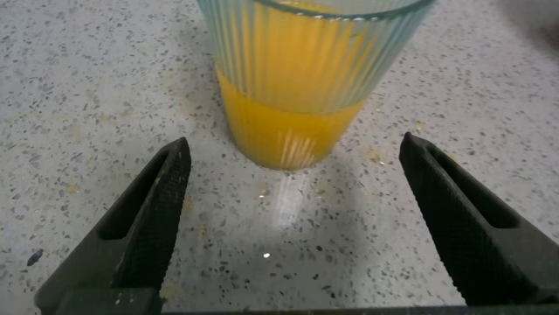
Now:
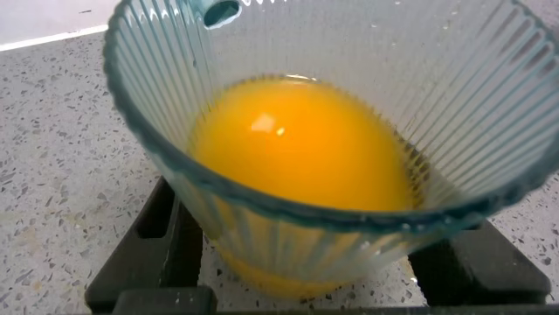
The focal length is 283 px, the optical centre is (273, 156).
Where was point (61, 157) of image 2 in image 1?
[90, 74]
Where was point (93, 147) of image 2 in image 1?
[116, 66]
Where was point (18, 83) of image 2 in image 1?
[42, 14]
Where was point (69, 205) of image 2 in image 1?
[102, 109]
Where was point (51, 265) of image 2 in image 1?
[95, 149]
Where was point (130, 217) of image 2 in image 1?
[152, 118]
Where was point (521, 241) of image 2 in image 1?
[456, 140]
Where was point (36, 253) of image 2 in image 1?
[82, 141]
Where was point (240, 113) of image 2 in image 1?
hidden
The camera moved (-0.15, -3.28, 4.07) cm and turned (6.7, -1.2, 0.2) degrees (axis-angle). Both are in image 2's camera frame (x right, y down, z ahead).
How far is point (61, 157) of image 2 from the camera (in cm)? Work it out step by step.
Same point in image 1: (90, 74)
Lens distortion: small
Corrected for the turn = (90, 74) rotated by (-6.7, 1.2, -0.2) degrees = (103, 110)
Parallax in y = 110 − 157 = -47 px
Pixels from centre = 110 − 156 = -46 px
Depth = (focal length × move down − pixels from centre × move ahead) / parallax = (283 × (-3.28) − (-46) × 4.07) / (-47) = (-928.24 − (-187.22)) / (-47) = -741.02 / (-47) = 15.8 cm
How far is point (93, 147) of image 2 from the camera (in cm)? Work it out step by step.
Same point in image 1: (116, 66)
Lens distortion: small
Corrected for the turn = (116, 66) rotated by (-6.7, 1.2, -0.2) degrees = (128, 103)
Parallax in y = 103 − 147 = -44 px
Pixels from centre = 103 − 156 = -53 px
Depth = (focal length × move down − pixels from centre × move ahead) / parallax = (283 × (-3.28) − (-53) × 4.07) / (-44) = (-928.24 − (-215.71)) / (-44) = -712.53 / (-44) = 16.2 cm
